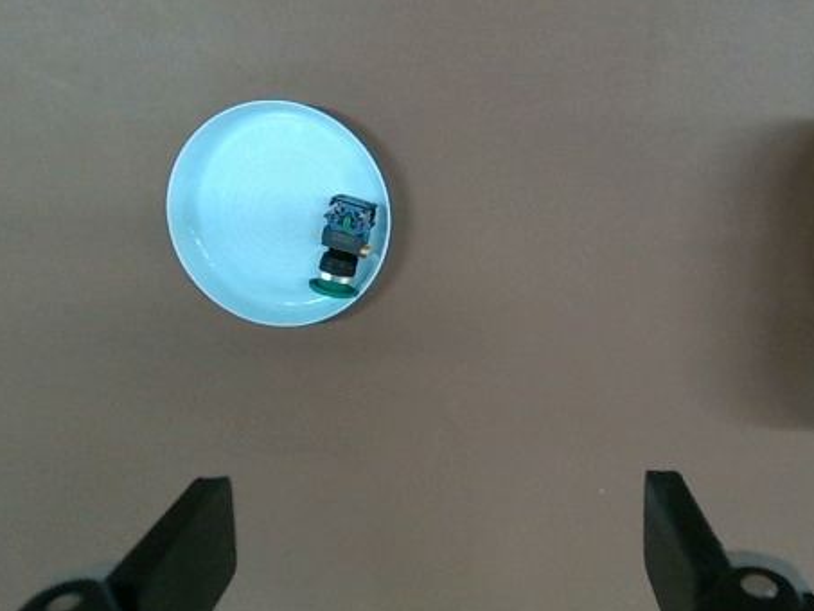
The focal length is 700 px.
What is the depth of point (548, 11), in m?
0.535
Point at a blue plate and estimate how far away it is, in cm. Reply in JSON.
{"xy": [256, 178], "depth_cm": 57.3}
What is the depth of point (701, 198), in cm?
55.1
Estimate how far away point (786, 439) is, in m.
0.581
